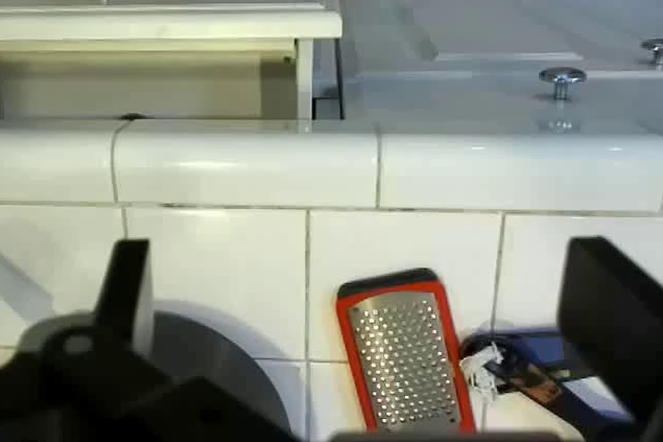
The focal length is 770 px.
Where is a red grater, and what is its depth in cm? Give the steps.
Position in the image: (401, 341)
Endpoints: (351, 369), (458, 345)
Size in pixels = √((458 - 351)² + (369 - 345)²) = 110 px
True size ≈ 6.7 cm
Distance from the camera = focal length × true size / size in pixels = 770 × 6.7 / 110 = 46.9 cm
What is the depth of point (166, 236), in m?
0.47
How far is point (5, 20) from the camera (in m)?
0.49
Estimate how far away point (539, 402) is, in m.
0.46
